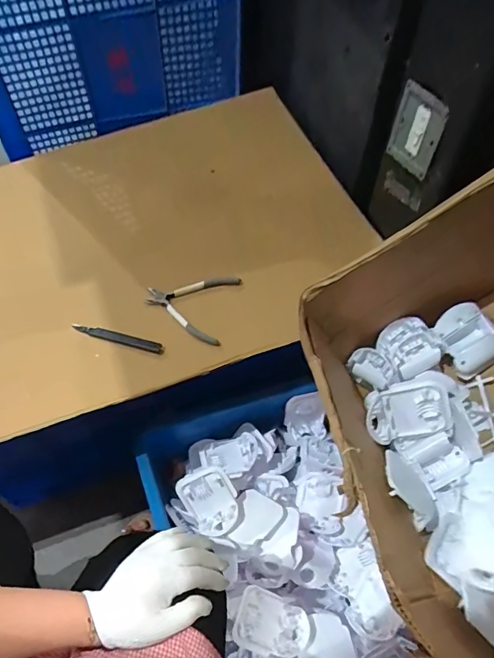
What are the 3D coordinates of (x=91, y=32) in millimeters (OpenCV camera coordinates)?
(-274, -486, 905)

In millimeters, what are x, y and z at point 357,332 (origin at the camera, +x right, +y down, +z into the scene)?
(165, 15, 713)

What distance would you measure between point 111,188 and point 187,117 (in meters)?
0.21

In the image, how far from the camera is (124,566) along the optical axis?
429 millimetres

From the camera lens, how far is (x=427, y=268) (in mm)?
676

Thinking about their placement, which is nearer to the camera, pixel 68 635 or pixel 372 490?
pixel 68 635

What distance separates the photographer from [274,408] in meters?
0.85

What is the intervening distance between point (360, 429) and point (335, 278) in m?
0.23

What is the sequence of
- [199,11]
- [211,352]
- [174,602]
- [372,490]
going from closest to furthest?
[174,602], [372,490], [211,352], [199,11]

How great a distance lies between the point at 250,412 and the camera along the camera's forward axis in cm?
84.0

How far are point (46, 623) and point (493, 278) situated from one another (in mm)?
735

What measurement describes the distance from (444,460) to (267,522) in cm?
28.1

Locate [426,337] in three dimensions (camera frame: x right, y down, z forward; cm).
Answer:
(25.9, 2.3, 69.1)

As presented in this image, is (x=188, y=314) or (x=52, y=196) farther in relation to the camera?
(x=52, y=196)

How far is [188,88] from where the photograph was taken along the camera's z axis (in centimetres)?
111.8

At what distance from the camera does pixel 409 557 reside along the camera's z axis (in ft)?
1.81

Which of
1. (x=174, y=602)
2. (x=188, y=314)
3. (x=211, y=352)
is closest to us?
(x=174, y=602)

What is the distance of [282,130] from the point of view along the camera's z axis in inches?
35.80

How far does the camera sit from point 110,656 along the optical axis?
375mm

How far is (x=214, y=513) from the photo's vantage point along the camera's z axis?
691 mm

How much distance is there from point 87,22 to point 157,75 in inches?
5.41

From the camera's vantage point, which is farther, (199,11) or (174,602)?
(199,11)

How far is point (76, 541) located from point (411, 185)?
86.8cm
